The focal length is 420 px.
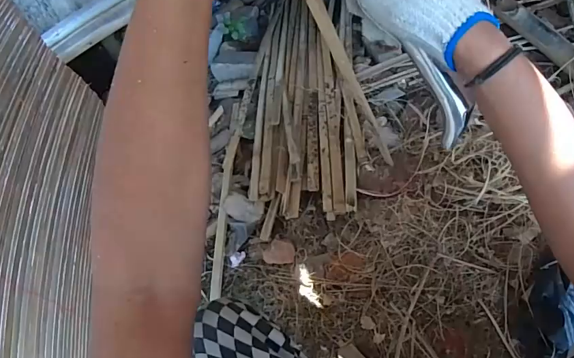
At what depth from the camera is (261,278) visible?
0.917 meters

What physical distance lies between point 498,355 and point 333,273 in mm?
380

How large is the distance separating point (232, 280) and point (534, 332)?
65.8 centimetres

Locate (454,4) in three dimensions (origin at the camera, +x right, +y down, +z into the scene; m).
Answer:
(0.104, -0.117, 0.241)

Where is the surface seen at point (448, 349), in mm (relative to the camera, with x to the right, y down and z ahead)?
(300, 320, 700)

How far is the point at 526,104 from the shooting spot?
240 millimetres

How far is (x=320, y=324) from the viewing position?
0.813 m

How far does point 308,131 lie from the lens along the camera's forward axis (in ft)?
3.452

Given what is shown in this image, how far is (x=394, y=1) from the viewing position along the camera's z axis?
0.257 m

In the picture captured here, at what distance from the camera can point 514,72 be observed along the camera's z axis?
236 mm

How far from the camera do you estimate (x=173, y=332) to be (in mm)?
247

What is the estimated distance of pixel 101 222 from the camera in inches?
9.68

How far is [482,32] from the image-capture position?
24.3 cm

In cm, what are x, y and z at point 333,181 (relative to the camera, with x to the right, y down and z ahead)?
(10.5, 0.5, 94.8)
